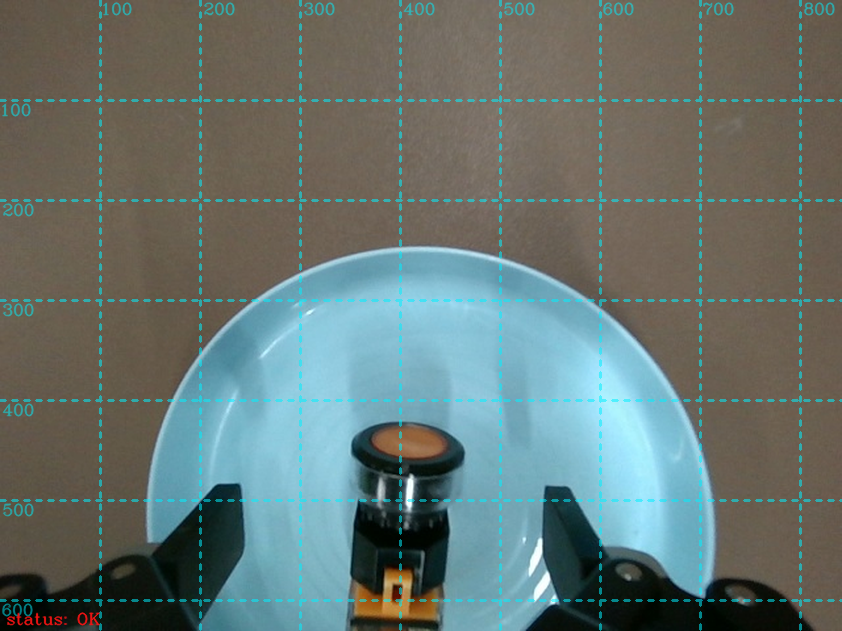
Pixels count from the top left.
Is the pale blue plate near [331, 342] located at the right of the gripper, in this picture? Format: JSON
{"answer": false}

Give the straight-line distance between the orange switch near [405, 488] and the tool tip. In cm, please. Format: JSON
{"answer_cm": 2.5}

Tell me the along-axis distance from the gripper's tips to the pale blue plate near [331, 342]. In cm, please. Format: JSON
{"answer_cm": 1.9}

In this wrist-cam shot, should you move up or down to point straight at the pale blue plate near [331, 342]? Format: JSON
{"answer": "up"}

